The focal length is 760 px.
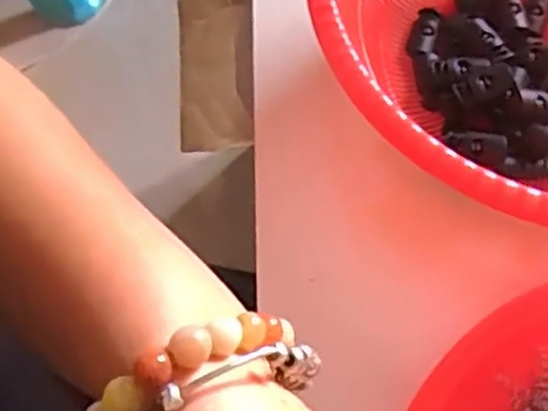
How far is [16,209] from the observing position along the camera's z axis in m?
0.24

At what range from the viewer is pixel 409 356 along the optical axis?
333 millimetres

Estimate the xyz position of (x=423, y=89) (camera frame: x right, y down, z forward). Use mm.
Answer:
(70, -54, 348)

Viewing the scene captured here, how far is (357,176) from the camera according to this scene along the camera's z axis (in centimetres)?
34.3

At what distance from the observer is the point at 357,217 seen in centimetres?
33.7

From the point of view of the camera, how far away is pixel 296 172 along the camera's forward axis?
353mm

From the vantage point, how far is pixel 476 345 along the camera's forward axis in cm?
31.5

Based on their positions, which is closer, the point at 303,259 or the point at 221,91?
the point at 303,259

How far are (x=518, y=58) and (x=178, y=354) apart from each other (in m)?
0.23

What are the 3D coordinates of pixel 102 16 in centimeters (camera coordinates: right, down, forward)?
(-22.2, -24.6, 99.1)

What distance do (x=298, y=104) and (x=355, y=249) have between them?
0.08 metres

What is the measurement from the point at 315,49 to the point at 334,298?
0.401ft

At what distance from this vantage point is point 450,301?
332mm

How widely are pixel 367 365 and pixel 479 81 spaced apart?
0.14m

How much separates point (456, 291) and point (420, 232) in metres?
0.03

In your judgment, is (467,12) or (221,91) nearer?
(467,12)

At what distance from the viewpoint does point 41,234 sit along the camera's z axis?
24.1 cm

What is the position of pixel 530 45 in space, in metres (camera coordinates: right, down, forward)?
(0.123, -0.077, 0.348)

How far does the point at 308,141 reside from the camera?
35.7 centimetres

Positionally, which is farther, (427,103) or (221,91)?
(221,91)

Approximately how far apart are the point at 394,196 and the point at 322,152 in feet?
0.14
